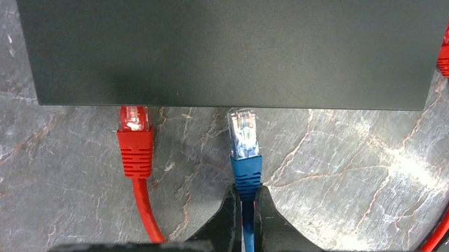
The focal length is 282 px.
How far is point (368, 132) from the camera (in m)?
0.16
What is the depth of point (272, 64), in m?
0.11
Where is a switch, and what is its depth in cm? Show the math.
Position in the image: (233, 51)
Edges: (28, 55), (437, 55)
Apparent size = 437 - 28 = 409 px
Actual size ≈ 15.2 cm
Depth = focal length · actual size / apparent size = 282 · 15.2 / 409 = 10.5 cm
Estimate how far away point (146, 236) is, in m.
0.15
